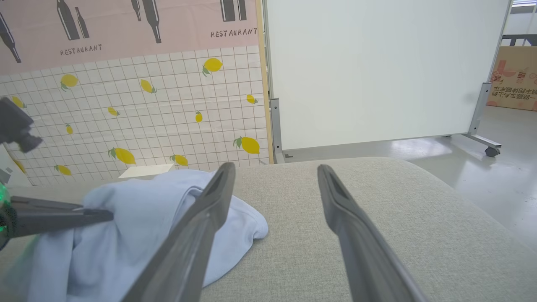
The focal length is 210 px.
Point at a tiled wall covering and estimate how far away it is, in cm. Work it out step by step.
Position in the image: (118, 116)
Opposite edges: (128, 57), (138, 165)
Size in the image = √((138 − 128)² + (165 − 57)²) = 108 px
Actual size ≈ 48.0 cm
Distance = focal length × actual size ÷ size in the image = 210 × 48.0 ÷ 108 = 93.3 cm
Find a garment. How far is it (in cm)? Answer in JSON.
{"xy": [81, 265], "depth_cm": 19.8}
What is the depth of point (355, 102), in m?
1.077
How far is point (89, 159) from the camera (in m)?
0.963
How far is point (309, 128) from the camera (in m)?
1.127
